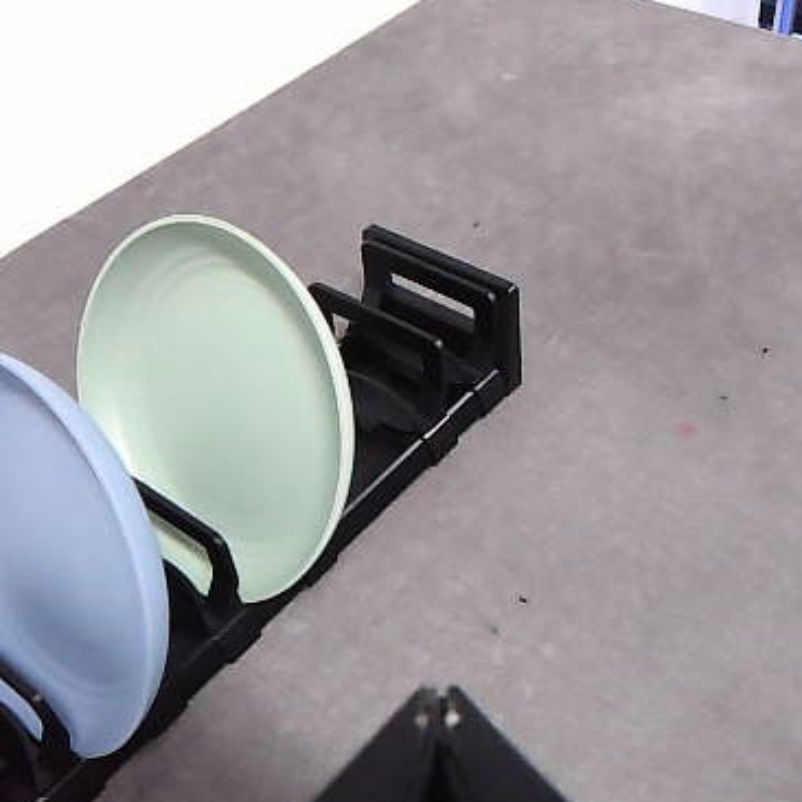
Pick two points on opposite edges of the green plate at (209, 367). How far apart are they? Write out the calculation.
True size ≈ 18.2 cm
Edges: (111, 257), (338, 516)
Size in pixels = √((338 − 111)² + (516 − 257)²) = 344 px
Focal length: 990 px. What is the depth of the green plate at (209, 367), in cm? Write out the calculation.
Depth = focal length × true size / size in pixels = 990 × 18.2 / 344 = 52.4 cm
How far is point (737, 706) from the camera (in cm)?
48.6
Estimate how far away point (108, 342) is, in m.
0.543
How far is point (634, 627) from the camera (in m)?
0.519
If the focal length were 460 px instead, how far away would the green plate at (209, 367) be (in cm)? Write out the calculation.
Depth = focal length × true size / size in pixels = 460 × 18.2 / 344 = 24.3 cm
